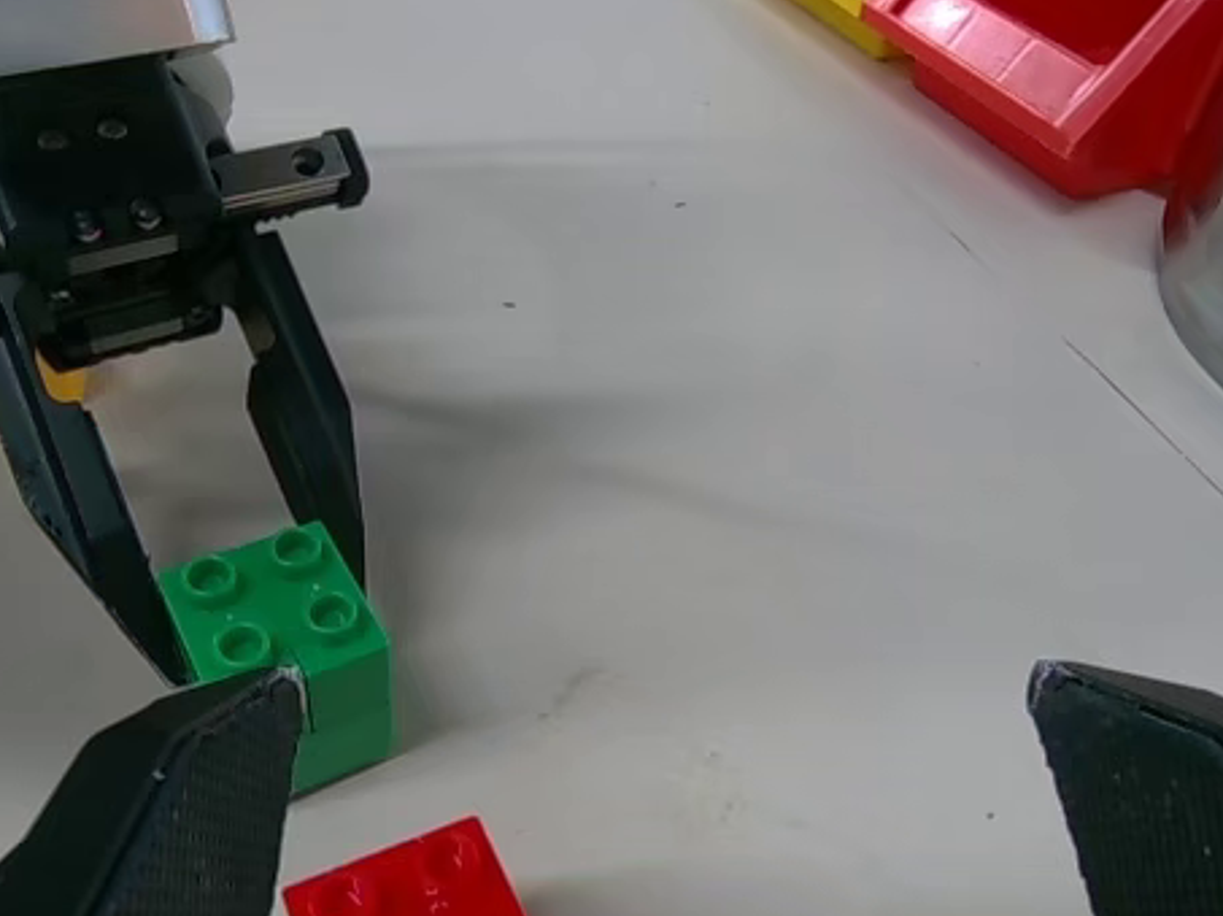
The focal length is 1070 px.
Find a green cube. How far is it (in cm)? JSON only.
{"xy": [265, 603], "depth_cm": 18.1}
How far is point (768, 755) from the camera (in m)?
0.209
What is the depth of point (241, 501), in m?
0.242
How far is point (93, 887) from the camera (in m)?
0.063
